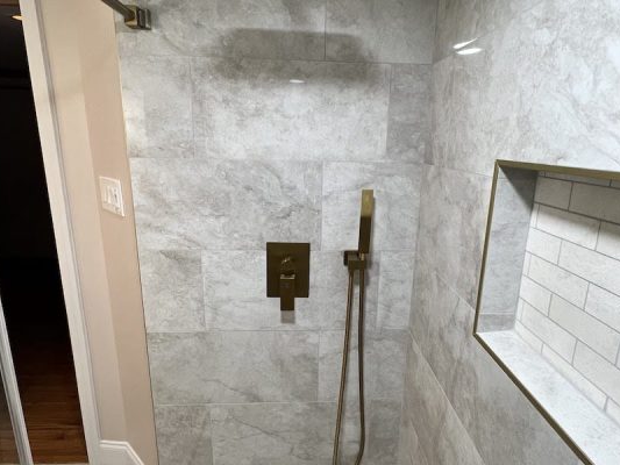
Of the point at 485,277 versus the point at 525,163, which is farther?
the point at 485,277

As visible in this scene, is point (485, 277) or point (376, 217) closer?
point (485, 277)

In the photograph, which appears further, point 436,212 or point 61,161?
point 61,161

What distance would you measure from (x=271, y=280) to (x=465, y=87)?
885 mm

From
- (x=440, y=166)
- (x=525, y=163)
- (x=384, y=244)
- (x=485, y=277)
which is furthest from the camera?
(x=384, y=244)

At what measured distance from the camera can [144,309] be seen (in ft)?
4.72

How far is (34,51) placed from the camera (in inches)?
55.9

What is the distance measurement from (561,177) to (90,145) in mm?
1561

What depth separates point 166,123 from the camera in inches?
49.7

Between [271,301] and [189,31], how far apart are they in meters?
0.95

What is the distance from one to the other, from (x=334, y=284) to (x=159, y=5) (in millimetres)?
1077

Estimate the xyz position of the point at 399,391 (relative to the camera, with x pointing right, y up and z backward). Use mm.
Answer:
(367, -647, -1532)

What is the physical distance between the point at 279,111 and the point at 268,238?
0.44 m

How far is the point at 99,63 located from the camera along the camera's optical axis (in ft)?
4.34

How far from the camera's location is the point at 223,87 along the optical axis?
124 cm

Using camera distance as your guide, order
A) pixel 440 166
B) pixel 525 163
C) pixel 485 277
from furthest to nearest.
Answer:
pixel 440 166, pixel 485 277, pixel 525 163

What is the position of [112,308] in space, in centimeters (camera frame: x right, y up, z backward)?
(-83, -32, -163)

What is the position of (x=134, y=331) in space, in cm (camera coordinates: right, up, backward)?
(-71, -40, -155)

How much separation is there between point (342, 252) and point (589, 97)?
924 millimetres

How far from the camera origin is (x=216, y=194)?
4.33 feet

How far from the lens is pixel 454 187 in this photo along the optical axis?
3.47 ft

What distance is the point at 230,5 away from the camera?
1183 millimetres

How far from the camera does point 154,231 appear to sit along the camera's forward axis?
1.36m
